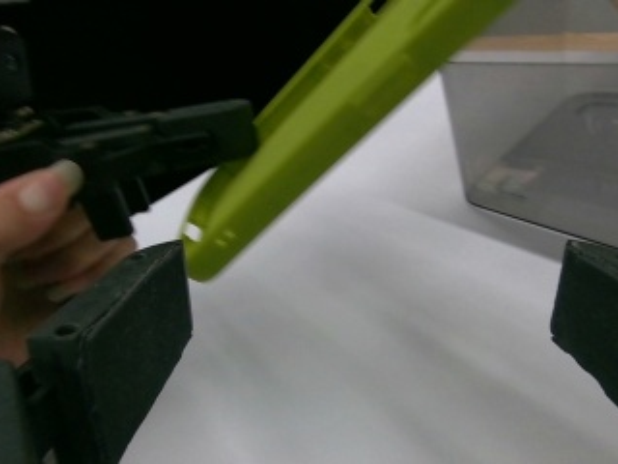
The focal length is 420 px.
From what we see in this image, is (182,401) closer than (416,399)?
No

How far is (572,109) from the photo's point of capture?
0.586 ft

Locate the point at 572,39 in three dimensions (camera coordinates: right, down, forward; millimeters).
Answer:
(200, -146, 304)

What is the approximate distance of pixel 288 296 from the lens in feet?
0.888

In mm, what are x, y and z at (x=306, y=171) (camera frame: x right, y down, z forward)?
(-1, -19, 131)

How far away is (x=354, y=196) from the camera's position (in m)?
0.334

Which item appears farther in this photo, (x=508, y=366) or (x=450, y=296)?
(x=450, y=296)

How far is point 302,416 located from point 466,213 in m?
0.162

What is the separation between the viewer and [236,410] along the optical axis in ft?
0.713

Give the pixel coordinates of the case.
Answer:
(331, 107)

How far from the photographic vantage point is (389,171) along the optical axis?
34.5 centimetres

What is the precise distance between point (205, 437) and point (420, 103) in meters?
0.359

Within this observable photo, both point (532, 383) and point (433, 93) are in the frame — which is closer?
point (532, 383)

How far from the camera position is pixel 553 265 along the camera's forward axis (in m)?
0.213

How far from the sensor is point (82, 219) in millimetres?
204

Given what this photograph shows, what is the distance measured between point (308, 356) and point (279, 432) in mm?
42

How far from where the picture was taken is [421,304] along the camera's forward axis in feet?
0.742

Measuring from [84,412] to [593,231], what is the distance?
0.233 metres
